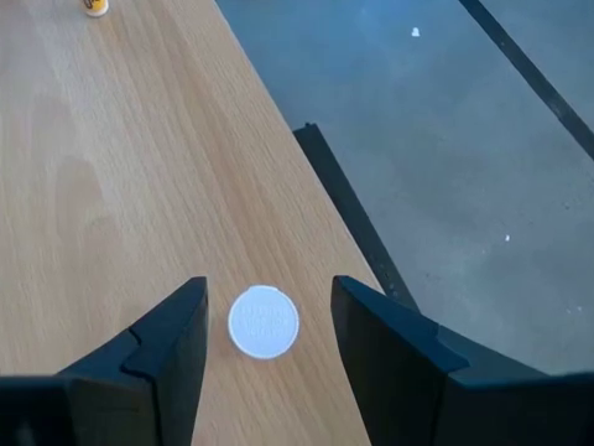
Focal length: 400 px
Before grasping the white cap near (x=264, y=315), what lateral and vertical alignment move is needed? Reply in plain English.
Move 0.002 m left and 0.027 m down to align with the white cap near (x=264, y=315).
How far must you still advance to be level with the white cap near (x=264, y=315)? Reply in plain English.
0.030 m in the pointing direction.
